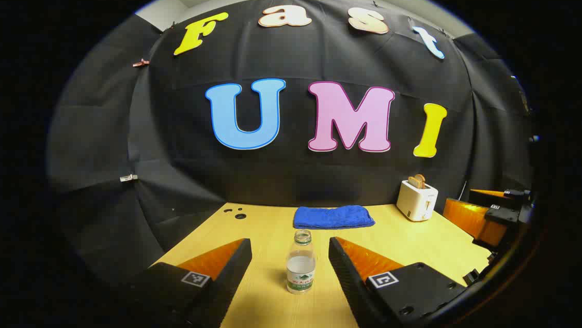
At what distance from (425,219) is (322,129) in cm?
67.2

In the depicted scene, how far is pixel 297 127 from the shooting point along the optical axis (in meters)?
0.622

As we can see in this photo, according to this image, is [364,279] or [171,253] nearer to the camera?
[364,279]

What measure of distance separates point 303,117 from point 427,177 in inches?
29.32

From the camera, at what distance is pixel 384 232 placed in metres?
0.530

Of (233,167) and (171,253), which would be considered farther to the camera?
(233,167)

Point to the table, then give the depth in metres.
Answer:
[415, 240], 0.425 metres

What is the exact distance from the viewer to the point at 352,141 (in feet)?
2.046

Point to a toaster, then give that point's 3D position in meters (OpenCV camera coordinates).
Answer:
(417, 199), at (0.549, 0.177, 0.551)

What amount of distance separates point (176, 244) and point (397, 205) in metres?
1.024

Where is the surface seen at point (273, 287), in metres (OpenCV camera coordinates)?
(-0.046, 0.361, 0.309)

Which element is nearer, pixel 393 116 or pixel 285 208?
pixel 393 116

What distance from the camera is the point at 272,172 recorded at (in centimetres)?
69.8

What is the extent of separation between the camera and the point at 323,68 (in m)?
0.534

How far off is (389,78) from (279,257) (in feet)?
2.878

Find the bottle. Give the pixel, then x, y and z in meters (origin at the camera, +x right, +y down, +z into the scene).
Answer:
(300,262), at (0.018, 0.205, 0.253)

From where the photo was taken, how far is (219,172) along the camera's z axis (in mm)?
707

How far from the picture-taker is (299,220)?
649 mm

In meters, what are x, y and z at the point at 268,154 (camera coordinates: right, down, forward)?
(-0.093, -0.042, 0.670)

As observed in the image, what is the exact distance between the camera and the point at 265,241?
0.525 m

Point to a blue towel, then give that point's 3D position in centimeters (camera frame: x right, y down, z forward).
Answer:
(333,217), at (18.3, 26.0, 65.7)
